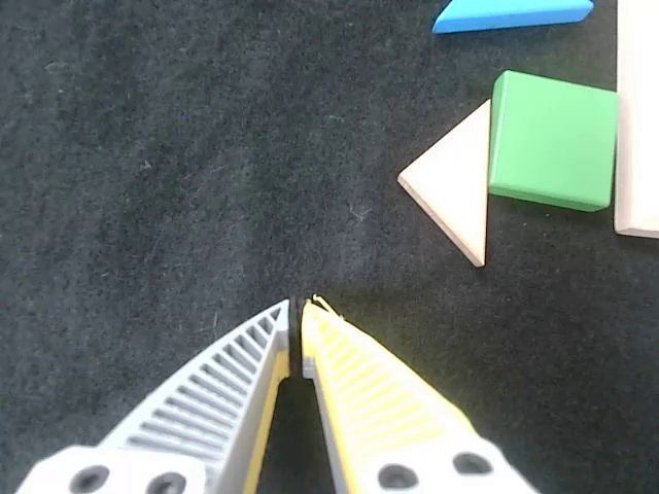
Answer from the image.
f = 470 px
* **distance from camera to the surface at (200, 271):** 0.138 meters
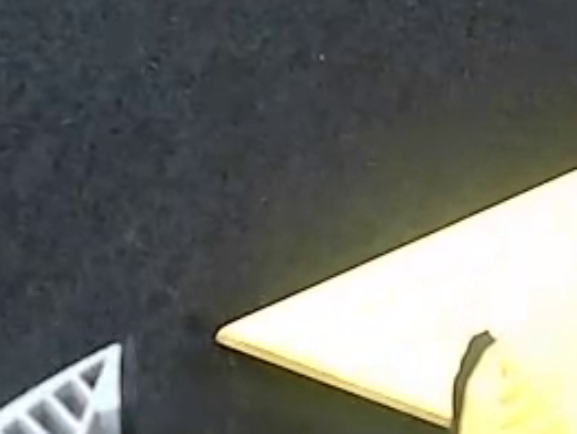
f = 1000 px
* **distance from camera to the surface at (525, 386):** 0.129 meters
